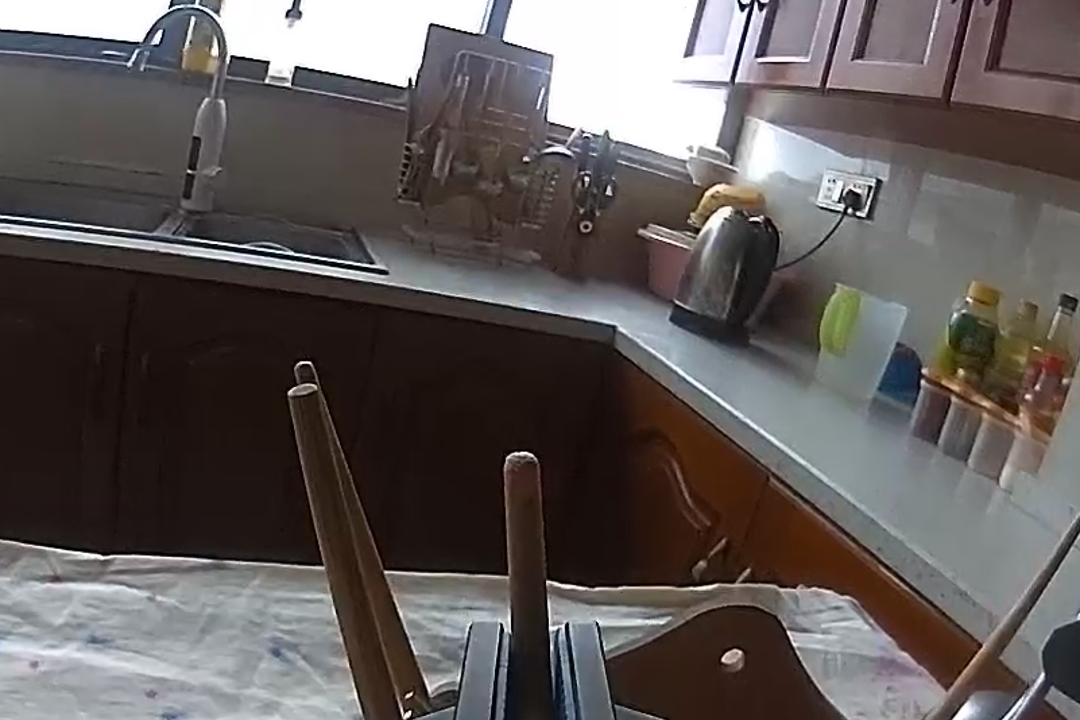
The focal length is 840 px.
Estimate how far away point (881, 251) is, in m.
1.623
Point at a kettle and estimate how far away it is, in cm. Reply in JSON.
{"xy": [734, 254], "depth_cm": 143.6}
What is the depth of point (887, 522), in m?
0.700
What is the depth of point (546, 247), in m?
1.680
